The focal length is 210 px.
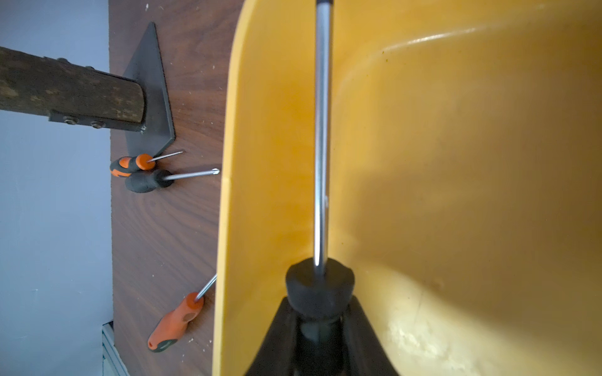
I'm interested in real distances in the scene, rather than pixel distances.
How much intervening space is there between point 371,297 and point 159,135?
292 mm

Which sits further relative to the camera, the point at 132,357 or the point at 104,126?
the point at 132,357

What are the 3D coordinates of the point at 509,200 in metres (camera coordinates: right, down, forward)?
(0.083, 0.004, 0.088)

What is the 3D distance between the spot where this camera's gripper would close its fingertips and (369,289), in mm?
43

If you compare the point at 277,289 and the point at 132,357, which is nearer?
the point at 277,289

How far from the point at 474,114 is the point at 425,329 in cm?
9.9

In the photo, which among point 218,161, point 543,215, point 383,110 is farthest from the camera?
point 218,161

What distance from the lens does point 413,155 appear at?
10.6 centimetres

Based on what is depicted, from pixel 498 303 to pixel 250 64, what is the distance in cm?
13.9

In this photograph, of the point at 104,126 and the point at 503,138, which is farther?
the point at 104,126

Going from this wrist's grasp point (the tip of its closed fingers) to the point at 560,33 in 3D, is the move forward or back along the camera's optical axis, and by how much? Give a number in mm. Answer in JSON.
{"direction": "back", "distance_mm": 18}

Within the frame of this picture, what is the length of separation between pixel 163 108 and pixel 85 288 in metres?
0.44

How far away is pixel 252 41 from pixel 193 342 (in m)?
0.30

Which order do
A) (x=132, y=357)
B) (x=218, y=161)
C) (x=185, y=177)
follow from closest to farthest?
(x=218, y=161) < (x=185, y=177) < (x=132, y=357)

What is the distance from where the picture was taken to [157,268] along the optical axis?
0.965 ft

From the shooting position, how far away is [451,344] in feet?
0.33

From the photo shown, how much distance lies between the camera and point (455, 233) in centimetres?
9.9

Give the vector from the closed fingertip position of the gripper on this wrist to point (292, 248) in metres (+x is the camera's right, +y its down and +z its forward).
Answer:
(-0.011, -0.019, 0.026)

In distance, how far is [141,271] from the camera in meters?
0.33

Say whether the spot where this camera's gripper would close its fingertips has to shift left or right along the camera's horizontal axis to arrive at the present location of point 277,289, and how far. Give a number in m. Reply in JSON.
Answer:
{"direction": "left", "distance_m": 0.019}

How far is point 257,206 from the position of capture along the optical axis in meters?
0.10

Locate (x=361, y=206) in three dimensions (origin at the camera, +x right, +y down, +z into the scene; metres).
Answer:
(0.030, 0.010, 0.122)

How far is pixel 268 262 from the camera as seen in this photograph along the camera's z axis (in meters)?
0.11

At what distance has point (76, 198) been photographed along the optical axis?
0.40m

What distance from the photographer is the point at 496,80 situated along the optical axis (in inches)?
3.46

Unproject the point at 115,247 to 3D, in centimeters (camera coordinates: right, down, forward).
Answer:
(-37.3, 10.4, 40.1)

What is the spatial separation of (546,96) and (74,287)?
0.70 metres
